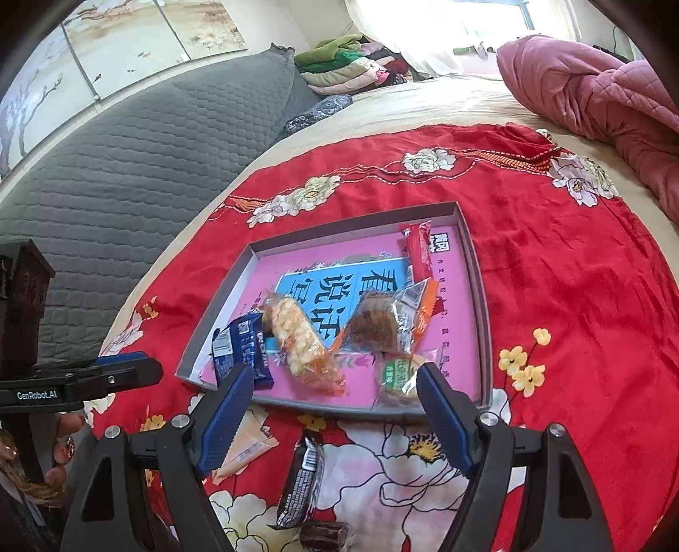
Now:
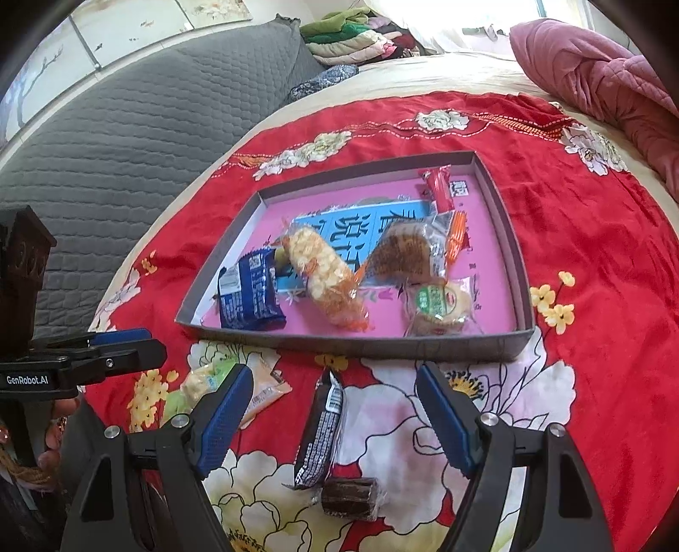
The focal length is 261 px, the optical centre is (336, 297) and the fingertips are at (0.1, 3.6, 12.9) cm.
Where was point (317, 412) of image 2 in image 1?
[295, 468]
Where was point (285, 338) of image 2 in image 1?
[271, 401]
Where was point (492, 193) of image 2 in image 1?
[470, 251]
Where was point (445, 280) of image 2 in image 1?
[411, 355]
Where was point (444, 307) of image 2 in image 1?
[409, 381]
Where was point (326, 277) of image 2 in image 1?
[302, 354]
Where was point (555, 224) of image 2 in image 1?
[534, 279]
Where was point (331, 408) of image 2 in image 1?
[307, 466]
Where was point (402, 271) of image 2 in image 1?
[376, 341]
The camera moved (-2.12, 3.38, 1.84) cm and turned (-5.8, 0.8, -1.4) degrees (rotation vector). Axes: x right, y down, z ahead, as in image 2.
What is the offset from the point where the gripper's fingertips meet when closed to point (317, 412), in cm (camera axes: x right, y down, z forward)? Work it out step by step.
Match in image 1: (295, 468)
Lens distortion: too large to triangulate
Depth by eye ≈ 13.7 cm
Right of the camera ≈ -1.1 cm
Down from the camera ≈ 6.5 cm
From the fingertips = (right, down, depth) - fingertips = (-1.1, 6.5, 13.7) - (0.1, 3.6, 12.9) = (-1.2, 2.9, 0.8) cm
Would closing now pinch that exact spot? no
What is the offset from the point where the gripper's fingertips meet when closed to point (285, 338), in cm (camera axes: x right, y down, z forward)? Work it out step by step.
Match in image 1: (271, 401)
Lens distortion: too large to triangulate
Depth by eye ≈ 17.3 cm
Right of the camera = (x - centre x) * depth / focal length = (285 - 336) * 17.3 / 261 = -3.4 cm
Down from the camera = (y - centre y) * depth / focal length = (338 - 297) * 17.3 / 261 = 2.7 cm
From the fingertips = (right, down, depth) - fingertips = (-3.4, 2.7, 17.3) - (0.1, 3.6, 12.9) = (-3.5, -0.9, 4.4) cm
Would closing now pinch that exact spot? no
